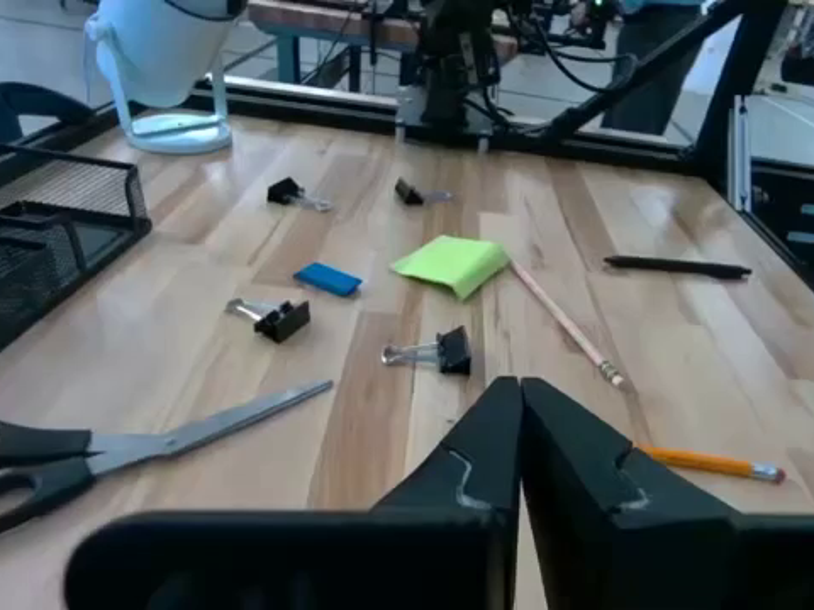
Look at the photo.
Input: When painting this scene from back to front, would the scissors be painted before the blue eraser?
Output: no
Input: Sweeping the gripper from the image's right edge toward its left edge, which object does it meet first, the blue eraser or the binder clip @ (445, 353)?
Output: the binder clip
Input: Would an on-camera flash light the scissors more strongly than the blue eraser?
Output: yes
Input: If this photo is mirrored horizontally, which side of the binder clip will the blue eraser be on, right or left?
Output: right
